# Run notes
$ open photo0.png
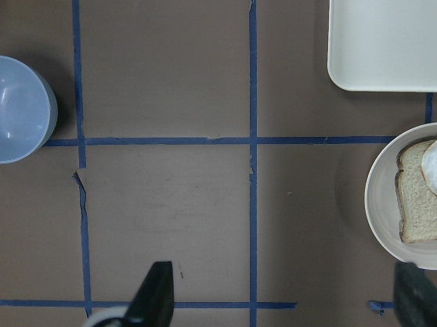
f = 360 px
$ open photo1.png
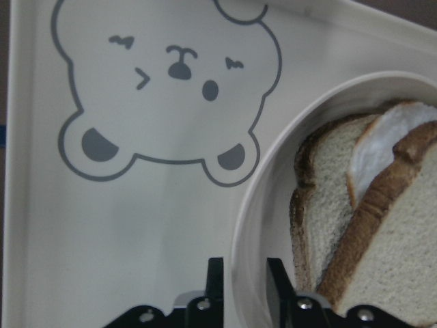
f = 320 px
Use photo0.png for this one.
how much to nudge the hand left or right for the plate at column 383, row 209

My estimate is 0.164 m to the right.

